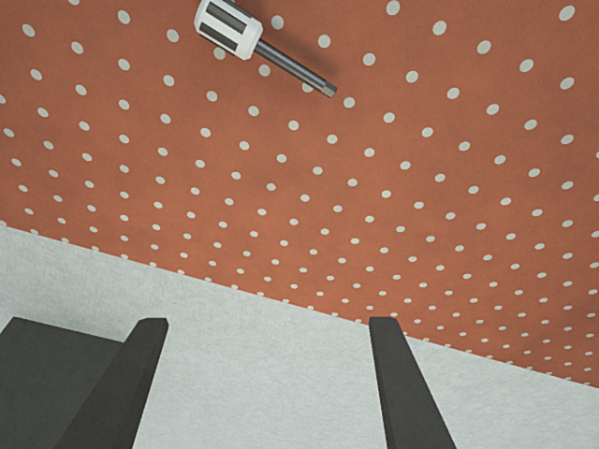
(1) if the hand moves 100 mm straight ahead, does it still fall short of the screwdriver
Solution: yes
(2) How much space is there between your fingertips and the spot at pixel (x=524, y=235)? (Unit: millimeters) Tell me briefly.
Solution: About 358 mm straight-line.
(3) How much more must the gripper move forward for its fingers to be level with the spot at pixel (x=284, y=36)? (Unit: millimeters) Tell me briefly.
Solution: 227 mm more.
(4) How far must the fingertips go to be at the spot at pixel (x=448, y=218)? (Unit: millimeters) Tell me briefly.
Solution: That's about 308 mm.
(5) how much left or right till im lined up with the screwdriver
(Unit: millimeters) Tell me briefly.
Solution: Approximately 28 mm left.
